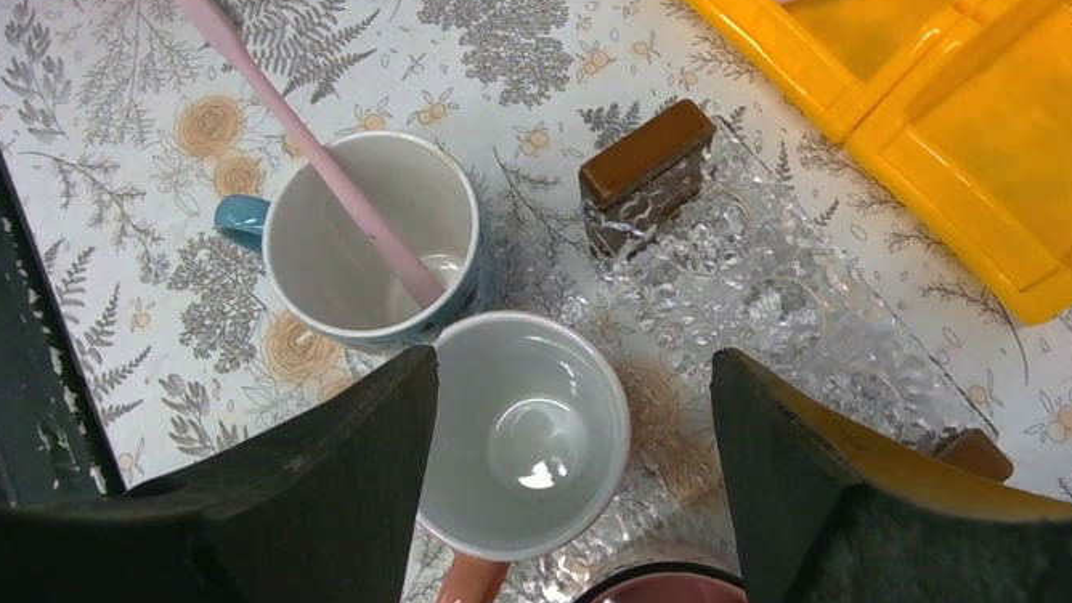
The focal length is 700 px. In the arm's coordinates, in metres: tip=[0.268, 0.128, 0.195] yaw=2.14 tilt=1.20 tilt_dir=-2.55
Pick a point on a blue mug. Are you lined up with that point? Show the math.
Blue mug: at (341, 291)
Where the gripper would land if lowered vertically: (597, 421)
Gap right in the picture ≈ -0.107 m
Gap up in the picture ≈ 0.058 m
Picture right, in the arm's axes = (cos(yaw), sin(yaw)) = (cos(2.14), sin(2.14)) = (-0.539, 0.842)
Picture up, in the arm's axes = (-sin(yaw), cos(yaw)) = (-0.842, -0.539)
Move = gap right × picture right + gap up × picture up = -0.107 × (-0.539, 0.842) + 0.058 × (-0.842, -0.539) = (0.009, -0.121) m
New position = tip + move = (0.268, 0.128) + (0.009, -0.121) = (0.277, 0.007) m
Length of the move = √(0.009² + (-0.121)²) = 0.121 m
Lined up (within 0.02 m)? 0.121 ≥ 0.02, so no
